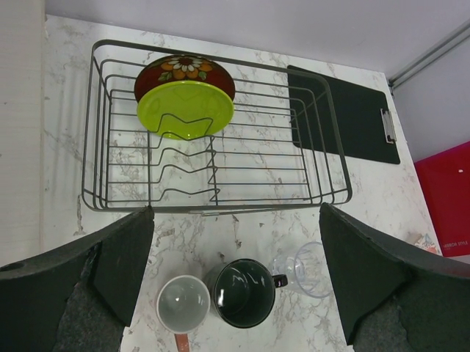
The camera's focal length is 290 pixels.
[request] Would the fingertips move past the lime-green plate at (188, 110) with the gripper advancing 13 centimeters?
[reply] no
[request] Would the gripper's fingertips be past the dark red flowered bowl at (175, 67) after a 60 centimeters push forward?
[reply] yes
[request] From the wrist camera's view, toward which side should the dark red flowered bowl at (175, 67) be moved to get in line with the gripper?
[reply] right
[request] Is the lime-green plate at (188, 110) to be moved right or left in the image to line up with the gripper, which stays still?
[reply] right
